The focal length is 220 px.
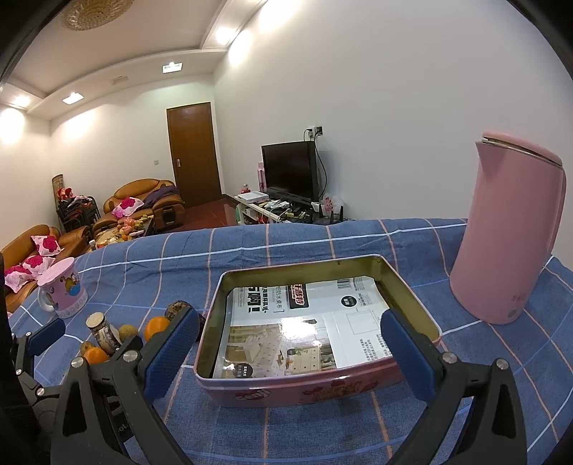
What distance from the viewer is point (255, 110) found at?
2234 mm

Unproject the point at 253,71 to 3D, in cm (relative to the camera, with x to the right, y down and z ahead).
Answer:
(-43.0, -212.1, 202.0)

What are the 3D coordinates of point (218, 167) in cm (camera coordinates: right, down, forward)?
(-142.2, -159.6, 412.5)

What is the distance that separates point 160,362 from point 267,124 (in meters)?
2.47

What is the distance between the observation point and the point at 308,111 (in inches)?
59.37

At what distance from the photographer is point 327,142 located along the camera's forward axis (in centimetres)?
145.4

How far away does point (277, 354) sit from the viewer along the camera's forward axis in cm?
19.8

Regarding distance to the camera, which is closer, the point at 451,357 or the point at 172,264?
the point at 451,357

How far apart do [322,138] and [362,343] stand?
1581 mm

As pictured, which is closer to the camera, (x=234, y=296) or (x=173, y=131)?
(x=234, y=296)

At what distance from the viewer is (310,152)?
1434 millimetres

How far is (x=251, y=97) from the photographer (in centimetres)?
224.0

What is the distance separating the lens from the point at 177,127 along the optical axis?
11.091 feet

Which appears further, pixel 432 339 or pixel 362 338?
pixel 362 338

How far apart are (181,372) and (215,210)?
3.77m

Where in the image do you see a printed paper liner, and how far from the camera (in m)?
(304, 322), 0.235 m

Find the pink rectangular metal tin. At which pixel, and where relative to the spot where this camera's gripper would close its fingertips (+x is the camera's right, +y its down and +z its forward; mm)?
(314, 388), offset (18, 66, 5)

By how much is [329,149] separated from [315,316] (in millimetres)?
1476

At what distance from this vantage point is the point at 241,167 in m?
3.08
